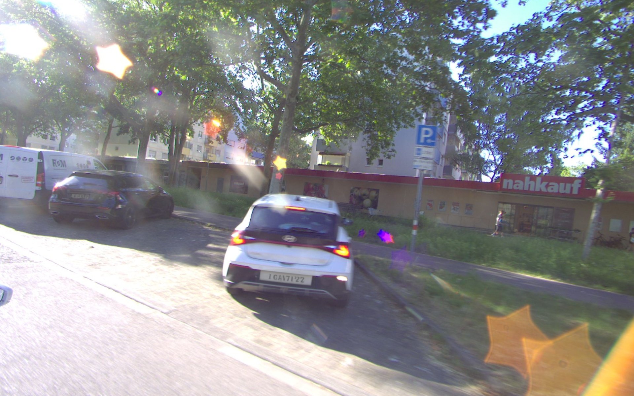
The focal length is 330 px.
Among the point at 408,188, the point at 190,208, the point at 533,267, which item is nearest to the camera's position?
the point at 533,267

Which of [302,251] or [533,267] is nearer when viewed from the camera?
[302,251]

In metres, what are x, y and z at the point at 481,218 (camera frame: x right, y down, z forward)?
(13.50, 0.95, 26.98)

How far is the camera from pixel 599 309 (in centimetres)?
537

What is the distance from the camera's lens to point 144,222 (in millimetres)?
10282

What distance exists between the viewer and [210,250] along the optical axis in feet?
24.1

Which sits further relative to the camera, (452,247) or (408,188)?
(408,188)

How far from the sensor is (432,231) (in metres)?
15.4

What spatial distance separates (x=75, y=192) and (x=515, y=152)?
65.0ft

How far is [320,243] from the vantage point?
4.18 m

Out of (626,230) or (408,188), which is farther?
(408,188)

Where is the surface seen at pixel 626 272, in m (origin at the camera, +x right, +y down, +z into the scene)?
(7.81, 1.60, 8.27)

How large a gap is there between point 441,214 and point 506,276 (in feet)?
72.5

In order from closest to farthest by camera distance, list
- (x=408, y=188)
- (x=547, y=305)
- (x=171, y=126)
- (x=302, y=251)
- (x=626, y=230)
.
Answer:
(x=302, y=251), (x=547, y=305), (x=626, y=230), (x=408, y=188), (x=171, y=126)

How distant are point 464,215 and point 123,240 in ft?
86.2

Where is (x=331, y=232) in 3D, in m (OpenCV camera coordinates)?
(0.17, 0.33, 4.36)

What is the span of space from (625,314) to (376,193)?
1043 inches

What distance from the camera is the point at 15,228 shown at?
7.49 m

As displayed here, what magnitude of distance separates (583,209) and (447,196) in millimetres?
9293

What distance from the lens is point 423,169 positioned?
22.0ft

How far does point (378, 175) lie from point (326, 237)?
2588 cm

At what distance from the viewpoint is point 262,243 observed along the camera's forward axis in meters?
4.16

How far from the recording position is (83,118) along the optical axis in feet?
86.0
